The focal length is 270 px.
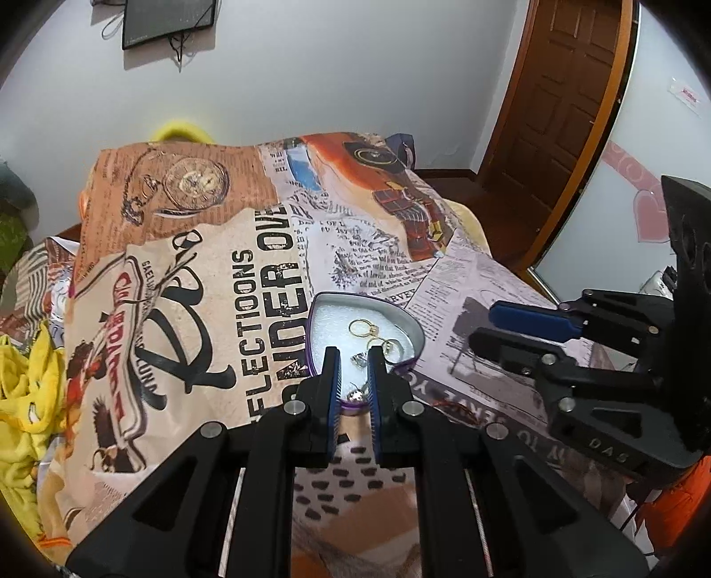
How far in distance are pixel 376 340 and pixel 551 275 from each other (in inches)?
49.03

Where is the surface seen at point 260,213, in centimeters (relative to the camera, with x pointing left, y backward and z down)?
(12.3, -32.6, -9.3)

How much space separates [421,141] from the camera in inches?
63.06

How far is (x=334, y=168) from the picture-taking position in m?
0.560

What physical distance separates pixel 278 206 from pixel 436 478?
0.355m

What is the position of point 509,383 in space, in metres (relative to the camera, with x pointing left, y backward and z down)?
(-0.145, -0.218, 0.092)

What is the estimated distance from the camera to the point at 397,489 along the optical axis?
0.514 ft

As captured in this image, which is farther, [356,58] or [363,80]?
[363,80]

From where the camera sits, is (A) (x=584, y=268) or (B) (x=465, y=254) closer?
(B) (x=465, y=254)

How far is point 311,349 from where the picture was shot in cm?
20.0

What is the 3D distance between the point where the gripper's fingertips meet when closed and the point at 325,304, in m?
0.111

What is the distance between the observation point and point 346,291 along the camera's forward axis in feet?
0.901

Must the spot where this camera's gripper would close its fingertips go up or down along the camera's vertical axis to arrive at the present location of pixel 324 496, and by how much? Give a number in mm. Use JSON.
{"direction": "down", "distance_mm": 110}

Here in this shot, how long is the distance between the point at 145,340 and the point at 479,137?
2316 millimetres

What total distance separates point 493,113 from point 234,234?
2.147 metres

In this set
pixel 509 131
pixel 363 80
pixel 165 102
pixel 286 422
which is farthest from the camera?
pixel 509 131

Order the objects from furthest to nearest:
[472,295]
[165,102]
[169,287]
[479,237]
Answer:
1. [165,102]
2. [479,237]
3. [472,295]
4. [169,287]

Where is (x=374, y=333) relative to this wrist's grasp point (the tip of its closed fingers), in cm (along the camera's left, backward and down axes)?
(-1.6, -9.9, 0.5)

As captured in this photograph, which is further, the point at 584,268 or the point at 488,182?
the point at 488,182

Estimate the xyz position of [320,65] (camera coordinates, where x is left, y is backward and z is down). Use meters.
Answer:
(0.168, -0.972, -1.043)

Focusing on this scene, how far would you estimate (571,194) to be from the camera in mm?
826

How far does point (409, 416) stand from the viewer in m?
0.075

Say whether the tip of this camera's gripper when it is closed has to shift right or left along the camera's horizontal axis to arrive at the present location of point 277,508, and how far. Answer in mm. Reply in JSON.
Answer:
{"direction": "left", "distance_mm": 16}

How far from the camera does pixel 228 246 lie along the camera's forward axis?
0.274m

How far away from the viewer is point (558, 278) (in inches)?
40.32

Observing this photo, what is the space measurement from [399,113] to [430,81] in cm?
30.6

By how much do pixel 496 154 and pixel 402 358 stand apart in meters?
2.115
